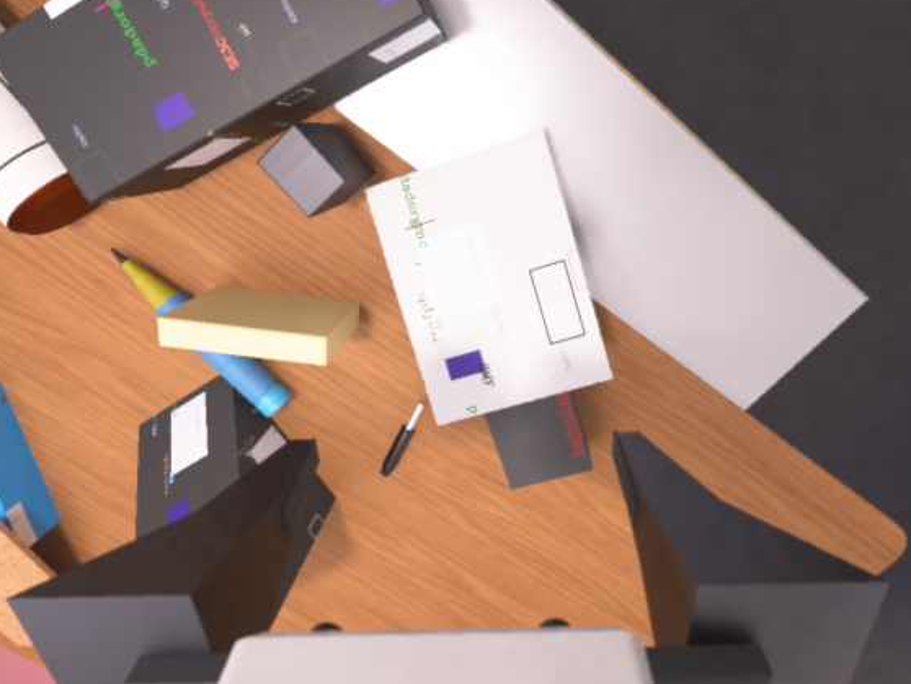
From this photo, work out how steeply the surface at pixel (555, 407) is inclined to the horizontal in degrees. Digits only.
0
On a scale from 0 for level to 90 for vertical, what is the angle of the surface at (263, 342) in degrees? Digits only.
0
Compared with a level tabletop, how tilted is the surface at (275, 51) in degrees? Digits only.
0
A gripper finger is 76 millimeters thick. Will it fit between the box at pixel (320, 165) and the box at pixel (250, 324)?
No
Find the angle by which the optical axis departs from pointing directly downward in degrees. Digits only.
20
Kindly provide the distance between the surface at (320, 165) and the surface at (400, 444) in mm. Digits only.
154
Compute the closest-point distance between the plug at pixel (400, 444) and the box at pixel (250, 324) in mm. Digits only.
50
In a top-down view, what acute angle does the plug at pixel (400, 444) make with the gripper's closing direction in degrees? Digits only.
61
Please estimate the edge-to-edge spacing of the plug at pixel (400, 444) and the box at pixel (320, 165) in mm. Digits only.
107
